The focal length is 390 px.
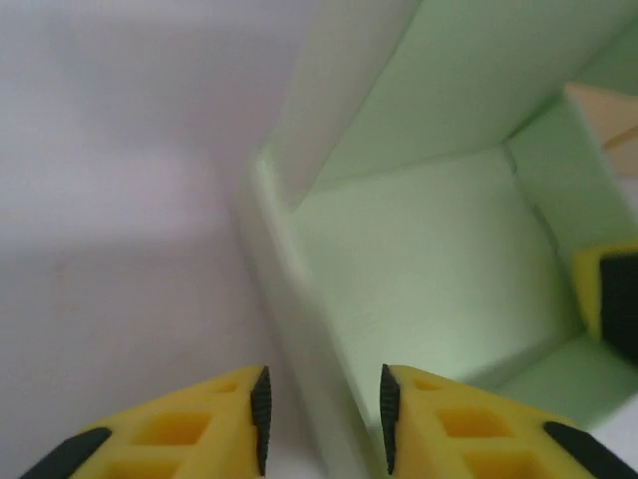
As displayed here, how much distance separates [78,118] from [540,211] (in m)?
0.200

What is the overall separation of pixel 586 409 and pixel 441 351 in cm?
5.0

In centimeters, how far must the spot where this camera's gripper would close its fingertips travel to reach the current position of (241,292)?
5.1

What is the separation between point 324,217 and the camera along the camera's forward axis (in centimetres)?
14.6

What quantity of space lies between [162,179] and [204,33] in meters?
0.069

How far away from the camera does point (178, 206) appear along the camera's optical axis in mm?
134

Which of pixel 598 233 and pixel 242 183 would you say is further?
pixel 598 233

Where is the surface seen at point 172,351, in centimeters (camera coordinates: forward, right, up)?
(11.9, -4.5, -3.4)

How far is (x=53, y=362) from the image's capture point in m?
0.107

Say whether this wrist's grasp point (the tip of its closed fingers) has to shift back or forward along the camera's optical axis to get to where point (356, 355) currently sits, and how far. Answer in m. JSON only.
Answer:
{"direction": "forward", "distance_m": 0.043}

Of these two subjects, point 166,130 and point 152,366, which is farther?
point 166,130

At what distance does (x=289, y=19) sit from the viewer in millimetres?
179

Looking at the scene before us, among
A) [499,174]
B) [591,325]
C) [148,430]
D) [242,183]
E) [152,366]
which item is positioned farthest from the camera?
[499,174]

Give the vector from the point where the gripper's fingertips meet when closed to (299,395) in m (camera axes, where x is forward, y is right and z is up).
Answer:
(0.035, -0.008, -0.016)

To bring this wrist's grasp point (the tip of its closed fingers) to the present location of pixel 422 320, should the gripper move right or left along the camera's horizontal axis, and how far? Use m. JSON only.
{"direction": "right", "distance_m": 0.037}

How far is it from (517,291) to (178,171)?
0.490 feet

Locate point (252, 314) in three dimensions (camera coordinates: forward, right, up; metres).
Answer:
(0.131, -0.022, -0.025)

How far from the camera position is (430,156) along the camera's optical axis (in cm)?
16.5

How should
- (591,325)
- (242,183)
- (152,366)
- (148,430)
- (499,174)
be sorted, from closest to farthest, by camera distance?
(148,430) → (152,366) → (242,183) → (591,325) → (499,174)

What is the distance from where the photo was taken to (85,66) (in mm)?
137

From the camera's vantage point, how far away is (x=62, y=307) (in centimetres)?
11.2

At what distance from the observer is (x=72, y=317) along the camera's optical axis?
0.368 feet

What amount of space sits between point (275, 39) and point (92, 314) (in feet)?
0.438

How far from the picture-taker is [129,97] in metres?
0.140

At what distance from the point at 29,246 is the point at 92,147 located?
0.038 meters

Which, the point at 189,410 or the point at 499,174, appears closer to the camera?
the point at 189,410

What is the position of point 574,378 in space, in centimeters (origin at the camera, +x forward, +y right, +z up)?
(14.9, 9.8, -5.4)
